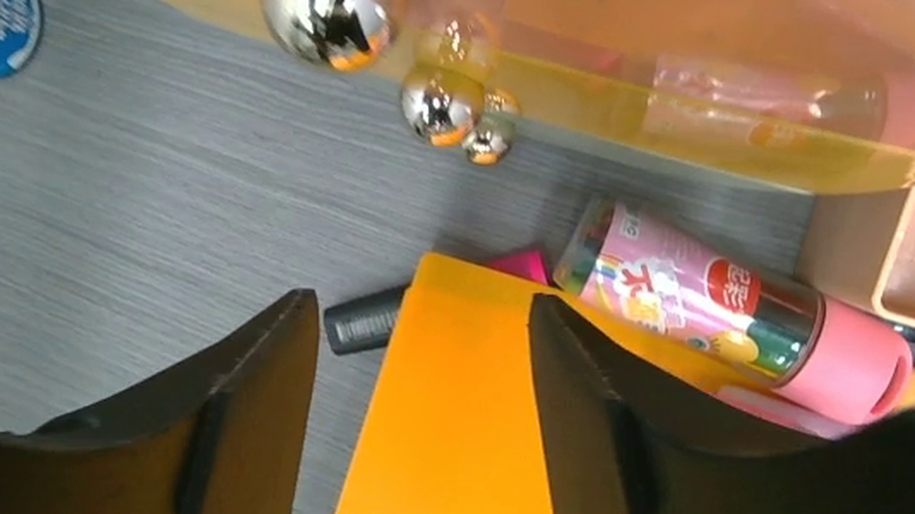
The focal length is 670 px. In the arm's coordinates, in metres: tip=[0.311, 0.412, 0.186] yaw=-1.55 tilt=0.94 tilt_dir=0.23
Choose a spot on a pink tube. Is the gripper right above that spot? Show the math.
Pink tube: pixel (705, 305)
Where the gripper would land: (517, 280)
Offset right in the picture ≈ 0.074 m
Offset up in the picture ≈ -0.007 m
Picture right, in the arm's axes = (cos(yaw), sin(yaw)) = (cos(-1.55), sin(-1.55)) = (0.021, -1.000)
Picture up, in the arm's axes = (-sin(yaw), cos(yaw)) = (1.000, 0.021)
Move = offset right · picture right + offset up · picture up = 0.074 · (0.021, -1.000) + (-0.007) · (1.000, 0.021) = (-0.005, -0.074) m
New position = tip + move = (0.311, 0.412) + (-0.005, -0.074) = (0.306, 0.338) m
Distance to move = √((-0.005)² + (-0.074)²) = 0.074 m
Lined up (within 0.02 m)? 0.074 ≥ 0.02, so no
